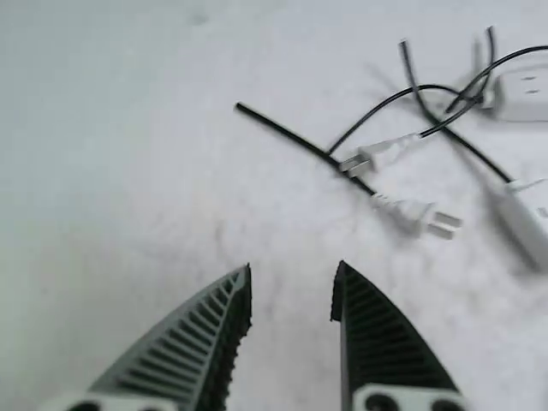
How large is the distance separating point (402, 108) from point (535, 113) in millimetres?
73

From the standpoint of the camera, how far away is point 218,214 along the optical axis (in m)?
0.228

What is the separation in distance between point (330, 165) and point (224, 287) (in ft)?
0.453

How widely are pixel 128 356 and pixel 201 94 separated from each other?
0.208m

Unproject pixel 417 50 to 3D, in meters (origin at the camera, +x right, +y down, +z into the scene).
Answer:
(0.103, -0.103, 0.267)

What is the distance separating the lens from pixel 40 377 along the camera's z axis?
0.655 ft

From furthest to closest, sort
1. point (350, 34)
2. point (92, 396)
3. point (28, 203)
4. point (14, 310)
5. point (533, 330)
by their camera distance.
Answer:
point (350, 34)
point (28, 203)
point (14, 310)
point (533, 330)
point (92, 396)

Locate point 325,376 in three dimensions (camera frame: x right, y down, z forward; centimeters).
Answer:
(2.9, 8.4, 18.8)

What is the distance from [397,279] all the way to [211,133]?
14.3 cm

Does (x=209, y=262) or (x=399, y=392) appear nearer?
(x=399, y=392)

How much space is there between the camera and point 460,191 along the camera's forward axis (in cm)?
21.7

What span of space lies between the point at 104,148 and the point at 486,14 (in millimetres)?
279

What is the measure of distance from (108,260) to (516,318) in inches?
8.48

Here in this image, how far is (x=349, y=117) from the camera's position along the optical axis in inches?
9.77

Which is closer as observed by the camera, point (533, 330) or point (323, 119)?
point (533, 330)

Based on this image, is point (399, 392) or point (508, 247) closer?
point (399, 392)

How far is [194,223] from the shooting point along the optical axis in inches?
8.95

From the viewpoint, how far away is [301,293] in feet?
0.671

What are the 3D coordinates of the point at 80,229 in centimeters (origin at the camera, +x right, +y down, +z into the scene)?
(-11.0, 1.6, 23.3)

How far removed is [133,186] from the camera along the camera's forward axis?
24.2cm

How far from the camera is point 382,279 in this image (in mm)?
203

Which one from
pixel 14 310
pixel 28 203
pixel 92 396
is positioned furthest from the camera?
pixel 28 203

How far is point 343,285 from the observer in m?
0.119
